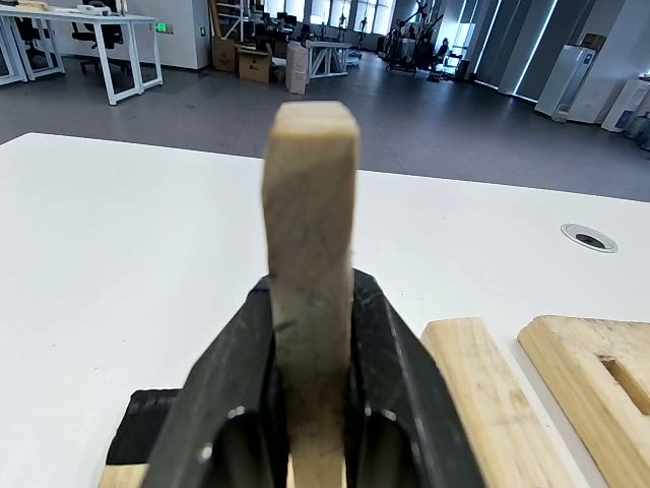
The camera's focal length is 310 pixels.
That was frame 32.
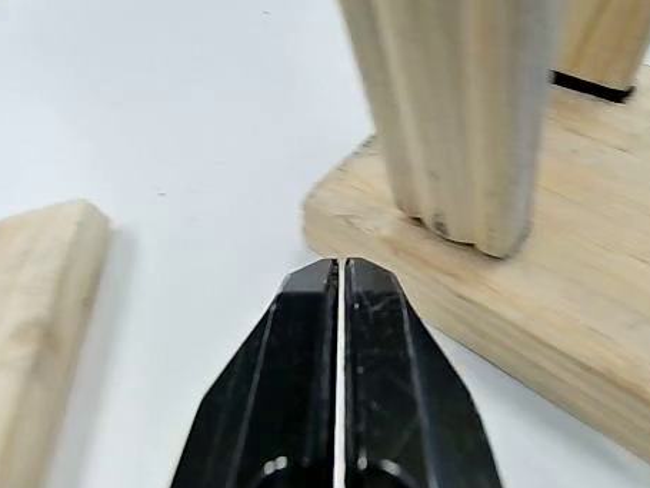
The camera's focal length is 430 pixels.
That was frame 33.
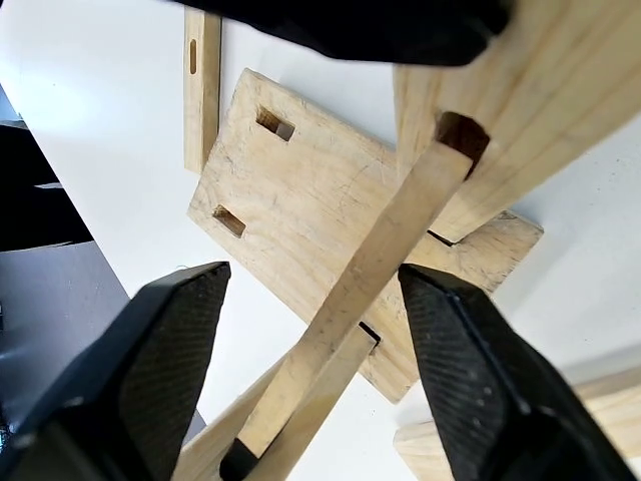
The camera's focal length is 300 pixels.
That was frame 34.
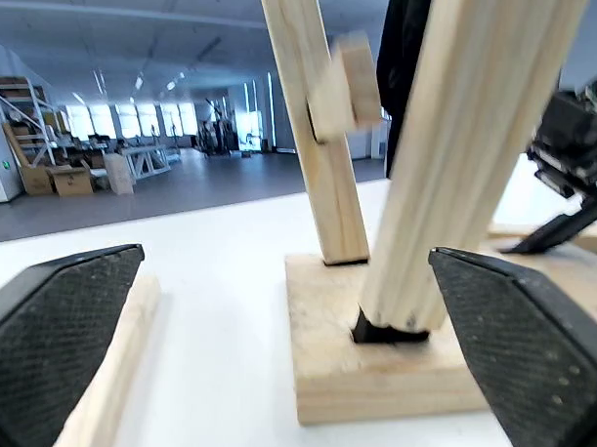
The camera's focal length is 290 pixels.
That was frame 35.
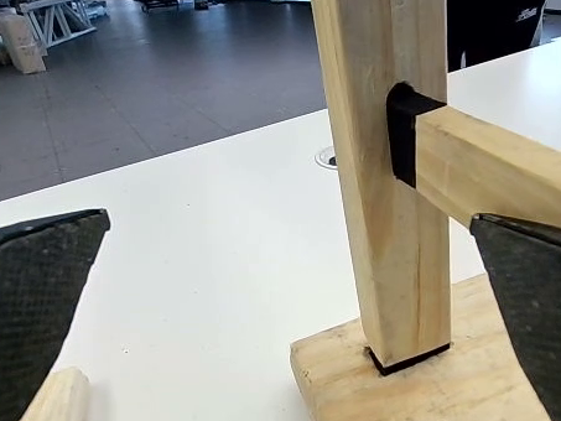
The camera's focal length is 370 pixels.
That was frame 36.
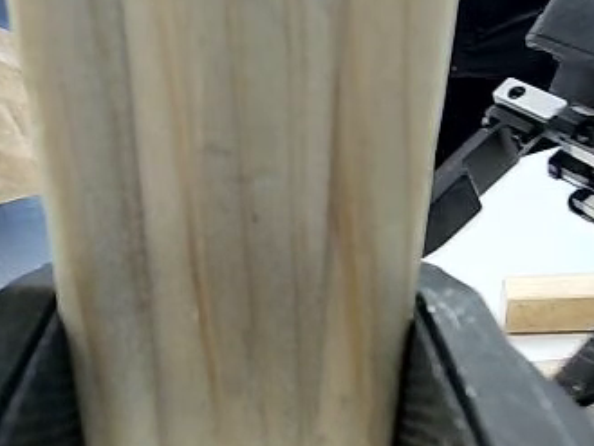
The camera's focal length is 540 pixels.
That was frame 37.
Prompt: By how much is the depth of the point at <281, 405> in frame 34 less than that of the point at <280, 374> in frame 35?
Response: 8.1 centimetres

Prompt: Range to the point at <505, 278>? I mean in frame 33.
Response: 12.6 centimetres

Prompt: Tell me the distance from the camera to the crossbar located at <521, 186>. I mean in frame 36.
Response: 7.0 centimetres

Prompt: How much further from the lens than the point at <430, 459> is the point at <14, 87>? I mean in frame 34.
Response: 47.6 centimetres

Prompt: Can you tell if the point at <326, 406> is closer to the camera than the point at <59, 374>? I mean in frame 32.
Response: yes

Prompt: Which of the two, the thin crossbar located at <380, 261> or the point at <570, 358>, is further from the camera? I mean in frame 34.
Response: the point at <570, 358>

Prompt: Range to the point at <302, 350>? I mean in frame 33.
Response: 6.5 centimetres

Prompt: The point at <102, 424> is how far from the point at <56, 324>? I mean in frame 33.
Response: 3.6 centimetres

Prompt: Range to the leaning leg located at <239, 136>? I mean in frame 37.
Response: 6.0 centimetres

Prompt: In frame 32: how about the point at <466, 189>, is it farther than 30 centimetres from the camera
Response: yes

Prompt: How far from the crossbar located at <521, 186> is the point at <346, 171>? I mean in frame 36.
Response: 6.7 centimetres

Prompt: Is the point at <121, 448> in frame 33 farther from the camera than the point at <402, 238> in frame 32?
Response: no

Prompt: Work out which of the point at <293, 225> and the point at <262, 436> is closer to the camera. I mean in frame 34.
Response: the point at <262, 436>

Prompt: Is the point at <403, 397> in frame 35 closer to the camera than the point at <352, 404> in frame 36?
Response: yes

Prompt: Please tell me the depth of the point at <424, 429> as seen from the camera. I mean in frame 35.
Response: 13.4 centimetres

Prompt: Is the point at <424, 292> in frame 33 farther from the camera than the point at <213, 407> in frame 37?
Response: yes

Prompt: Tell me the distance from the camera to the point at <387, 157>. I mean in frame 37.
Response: 6.3 centimetres

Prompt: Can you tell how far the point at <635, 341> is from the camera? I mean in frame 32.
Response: 19.3 centimetres

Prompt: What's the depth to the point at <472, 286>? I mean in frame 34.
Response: 7.3 centimetres

